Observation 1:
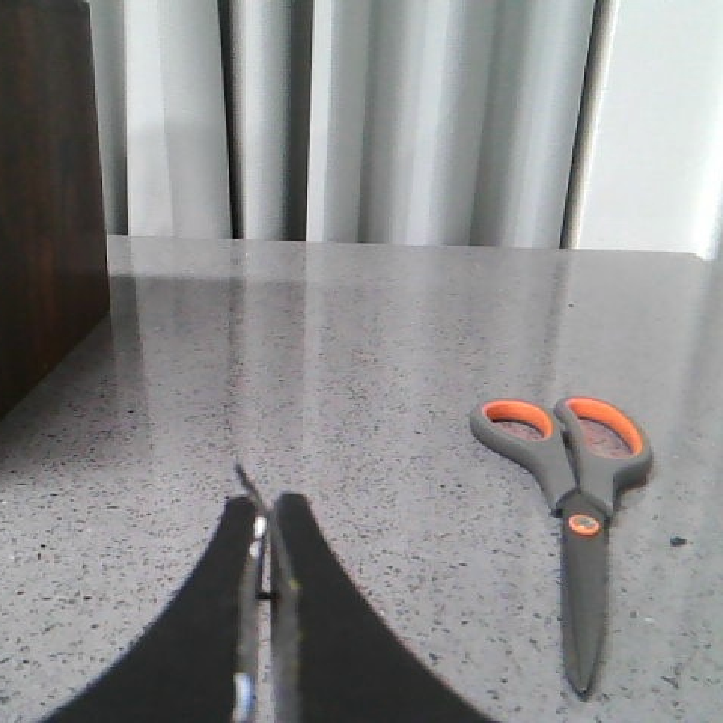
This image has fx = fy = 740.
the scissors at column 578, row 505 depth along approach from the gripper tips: 0.15m
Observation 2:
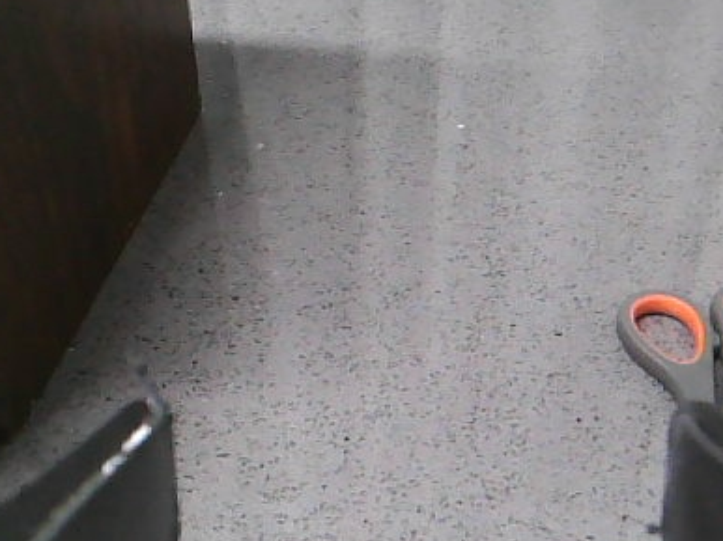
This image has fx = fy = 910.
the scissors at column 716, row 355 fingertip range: 0.31m
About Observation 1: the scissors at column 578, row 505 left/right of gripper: right
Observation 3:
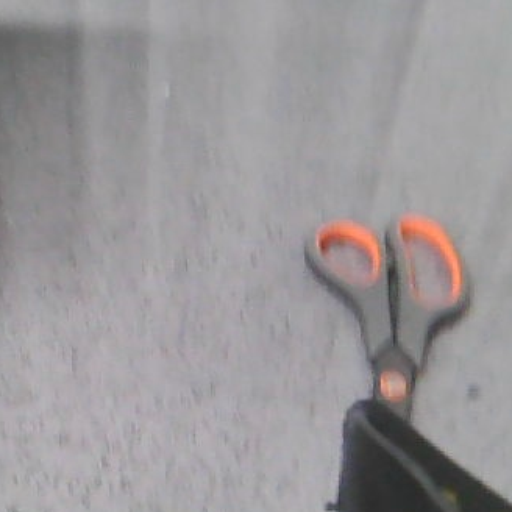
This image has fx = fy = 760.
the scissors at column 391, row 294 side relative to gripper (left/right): right
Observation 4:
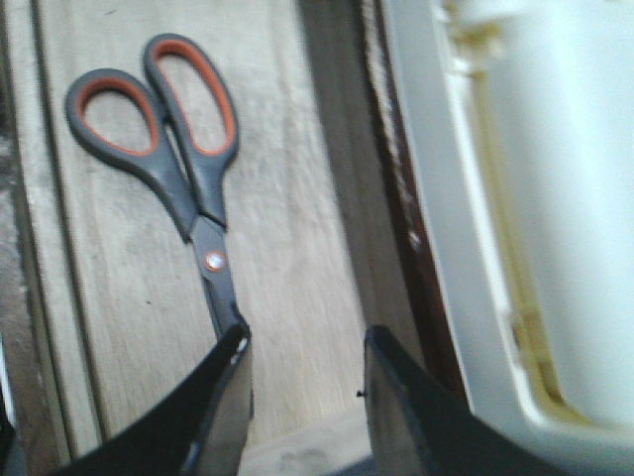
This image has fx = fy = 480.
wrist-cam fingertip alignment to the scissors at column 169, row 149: 0.07m to the left, then 0.02m up
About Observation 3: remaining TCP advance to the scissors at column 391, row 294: 0.24m
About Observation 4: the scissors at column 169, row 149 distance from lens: 0.23m
